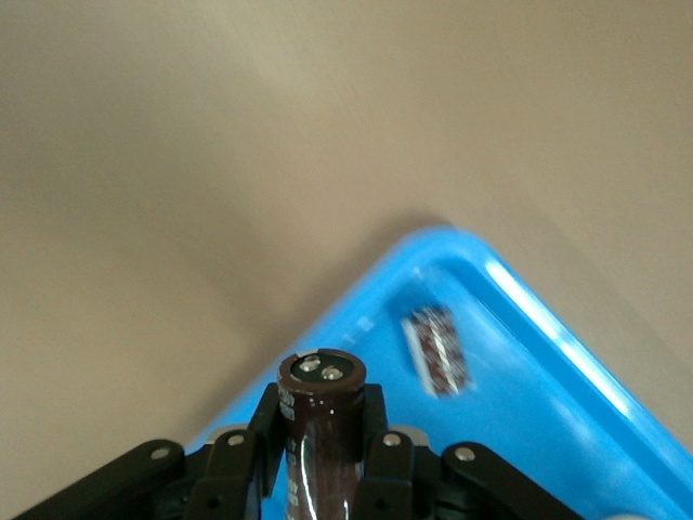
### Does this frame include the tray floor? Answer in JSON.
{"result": true}

